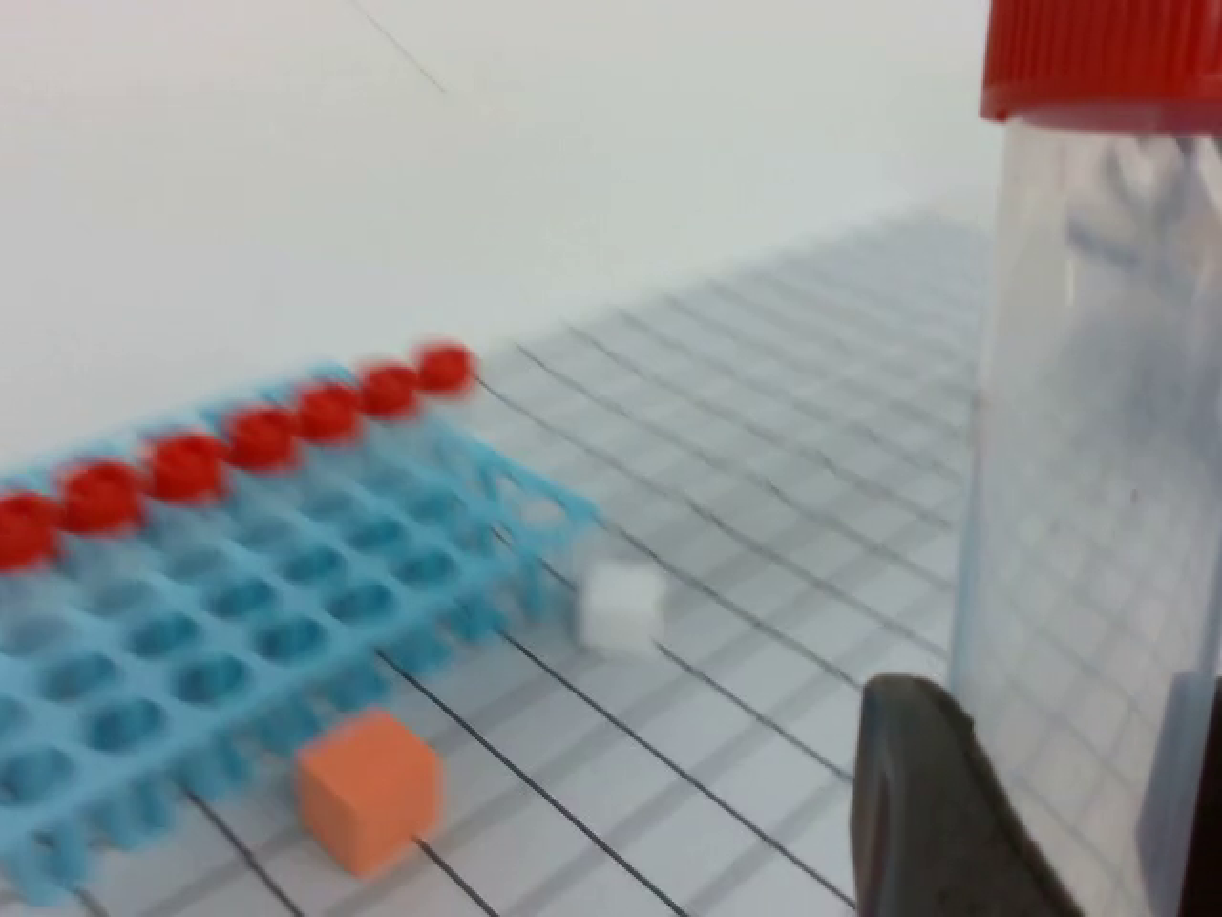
[request] how wide the white cube at (621, 604) is in cm? Round it. Tell me briefly.
[reply] Edge to edge, the white cube at (621, 604) spans 4 cm.
[request] Check whether the width of the orange cube at (367, 788) is under 3.7 cm. Answer yes or no.
[reply] No
[request] Give me the depth of the gridded table at (821, 480). Give it in cm. Round it. Answer in a sentence.
[reply] From the viewpoint of this photo, the gridded table at (821, 480) is 68 cm away.
[request] Who's closer to the camera, the blue rack at (251, 612) or the orange cube at (367, 788)? Answer in a sentence.
[reply] Checking the blue rack at (251, 612) against the orange cube at (367, 788), the one with less depth is the orange cube.
